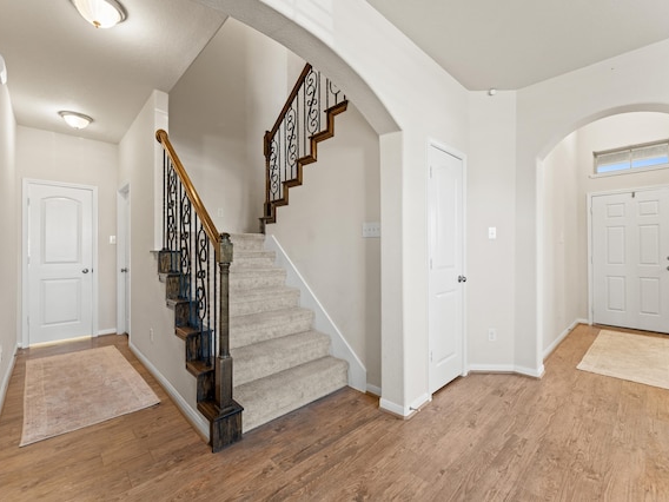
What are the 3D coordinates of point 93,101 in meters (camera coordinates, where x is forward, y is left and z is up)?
(3.50, 2.48, 1.54)

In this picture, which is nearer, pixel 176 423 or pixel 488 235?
pixel 176 423

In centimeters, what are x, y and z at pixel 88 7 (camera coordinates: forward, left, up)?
(205, 148, 147)

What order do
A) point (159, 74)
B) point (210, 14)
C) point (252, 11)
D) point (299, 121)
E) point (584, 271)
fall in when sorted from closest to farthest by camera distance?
point (252, 11), point (210, 14), point (159, 74), point (299, 121), point (584, 271)

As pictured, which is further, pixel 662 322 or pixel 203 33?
pixel 662 322

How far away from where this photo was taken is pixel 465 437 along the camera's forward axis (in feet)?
6.84

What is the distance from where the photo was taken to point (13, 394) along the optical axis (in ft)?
9.47

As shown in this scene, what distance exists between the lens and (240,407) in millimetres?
2138

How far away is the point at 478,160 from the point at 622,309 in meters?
3.68

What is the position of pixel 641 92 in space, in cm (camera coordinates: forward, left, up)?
(243, -236, 122)

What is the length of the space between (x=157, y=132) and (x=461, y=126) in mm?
2913

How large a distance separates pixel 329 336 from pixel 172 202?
1.92 m

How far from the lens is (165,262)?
9.69 ft

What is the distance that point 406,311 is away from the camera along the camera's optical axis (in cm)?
239

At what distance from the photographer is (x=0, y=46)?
2.60 meters

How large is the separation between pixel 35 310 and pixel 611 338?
7498 mm

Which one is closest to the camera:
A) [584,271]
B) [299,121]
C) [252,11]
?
[252,11]

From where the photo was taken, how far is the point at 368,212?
9.16 feet

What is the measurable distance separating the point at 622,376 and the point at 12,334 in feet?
19.9

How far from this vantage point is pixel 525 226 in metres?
3.05

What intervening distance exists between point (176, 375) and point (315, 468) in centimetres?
143

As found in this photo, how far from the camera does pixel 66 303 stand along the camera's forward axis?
15.0 feet

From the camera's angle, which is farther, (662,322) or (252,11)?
(662,322)
